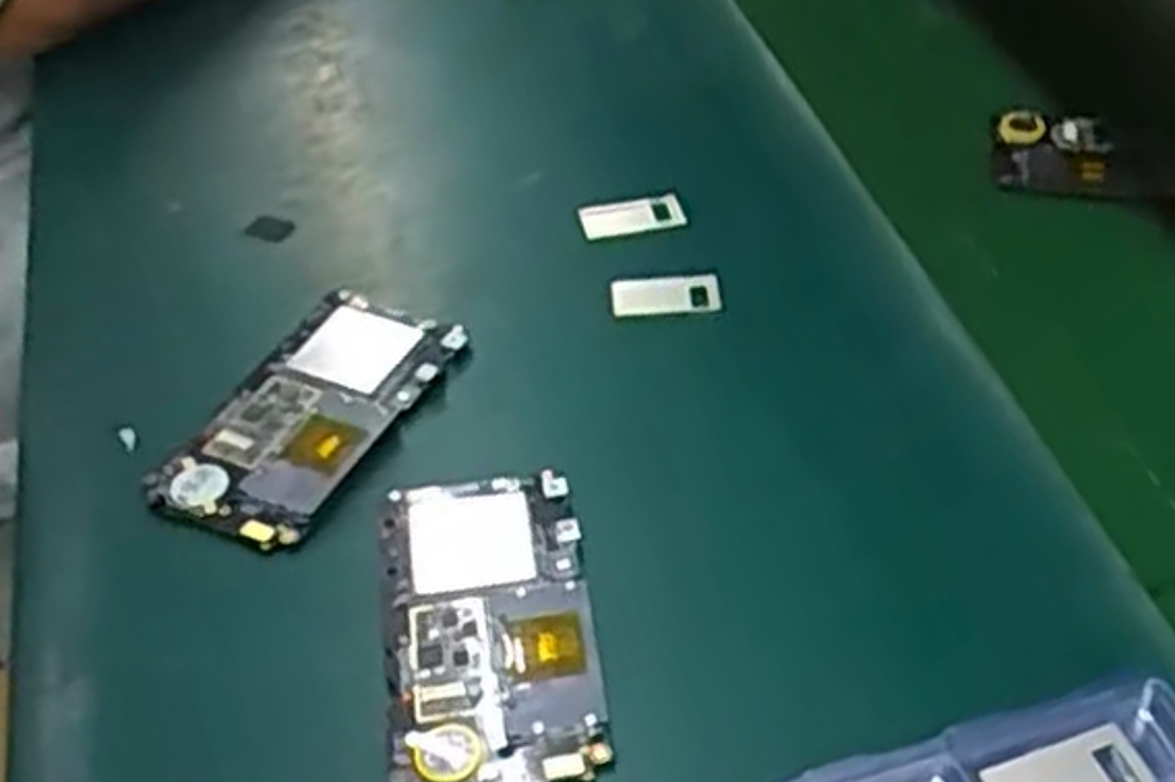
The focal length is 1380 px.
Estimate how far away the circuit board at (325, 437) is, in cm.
50.7
